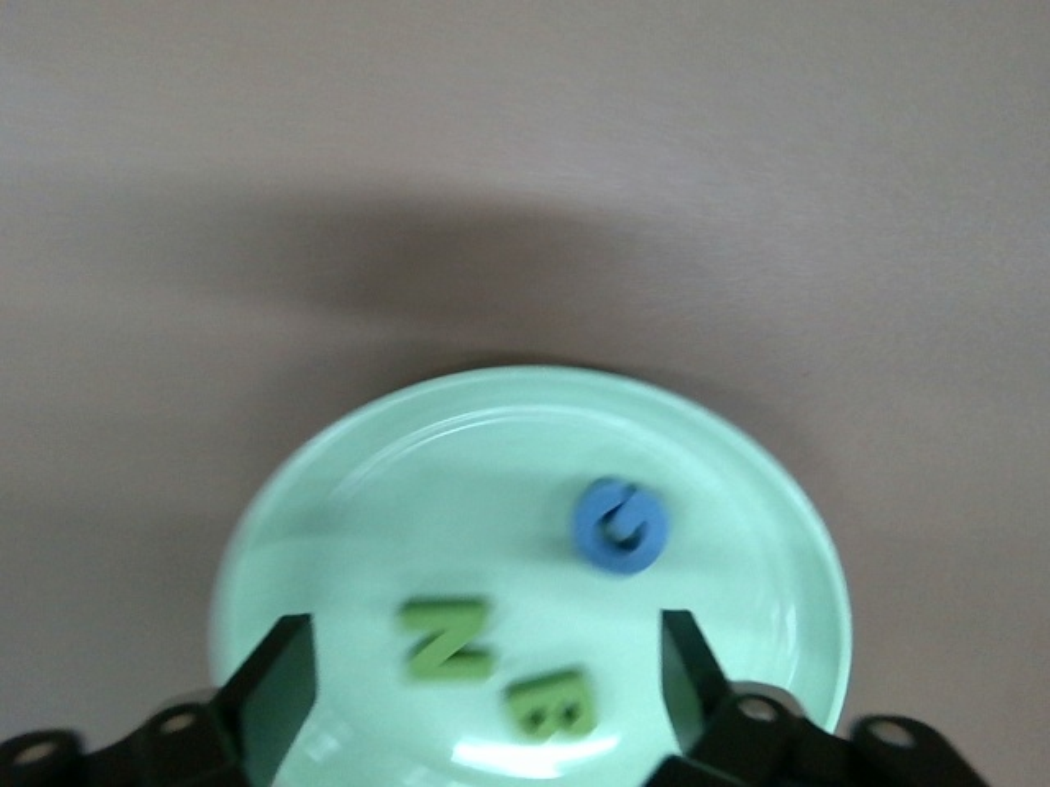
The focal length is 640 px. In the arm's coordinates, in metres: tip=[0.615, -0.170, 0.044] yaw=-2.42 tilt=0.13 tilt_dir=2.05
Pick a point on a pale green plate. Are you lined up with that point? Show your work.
Pale green plate: pixel (438, 492)
Going straight down, the gripper lands at: (499, 539)
Offset right in the image ≈ -0.020 m
Offset up in the image ≈ 0.017 m
Image right, in the arm's axes = (cos(yaw), sin(yaw)) = (cos(-2.42), sin(-2.42)) = (-0.751, -0.661)
Image up, in the arm's axes = (-sin(yaw), cos(yaw)) = (0.661, -0.751)
Move = offset right · image right + offset up · image up = -0.020 · (-0.751, -0.661) + 0.017 · (0.661, -0.751) = (0.026, 0.000) m
Target = tip + move = (0.615, -0.170) + (0.026, 0.000) = (0.641, -0.170) m
Distance to move = √(0.026² + 0.000²) = 0.026 m
Lined up (within 0.02 m)? 0.026 ≥ 0.02, so no
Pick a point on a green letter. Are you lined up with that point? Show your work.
Green letter: pixel (453, 622)
Going straight down, the gripper lands at: (499, 539)
Offset right in the image ≈ -0.016 m
Offset up in the image ≈ -0.029 m
Image right, in the arm's axes = (cos(yaw), sin(yaw)) = (cos(-2.42), sin(-2.42)) = (-0.751, -0.661)
Image up, in the arm's axes = (-sin(yaw), cos(yaw)) = (0.661, -0.751)
Move = offset right · image right + offset up · image up = -0.016 · (-0.751, -0.661) + (-0.029) · (0.661, -0.751) = (-0.007, 0.032) m
Target = tip + move = (0.615, -0.170) + (-0.007, 0.032) = (0.608, -0.138) m
Distance to move = √((-0.007)² + 0.032²) = 0.033 m
Lined up (within 0.02 m)? 0.033 ≥ 0.02, so no
